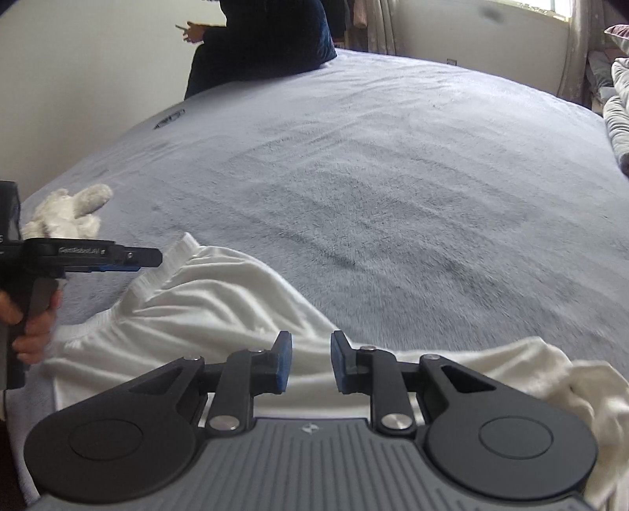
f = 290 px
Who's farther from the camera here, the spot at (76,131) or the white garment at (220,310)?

spot at (76,131)

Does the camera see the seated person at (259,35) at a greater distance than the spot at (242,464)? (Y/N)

Y

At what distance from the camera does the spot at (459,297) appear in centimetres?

23.9

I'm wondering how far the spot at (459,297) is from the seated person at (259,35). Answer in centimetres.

117.0

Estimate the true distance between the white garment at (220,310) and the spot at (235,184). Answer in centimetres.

23.3

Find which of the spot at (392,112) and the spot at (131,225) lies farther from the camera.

spot at (392,112)

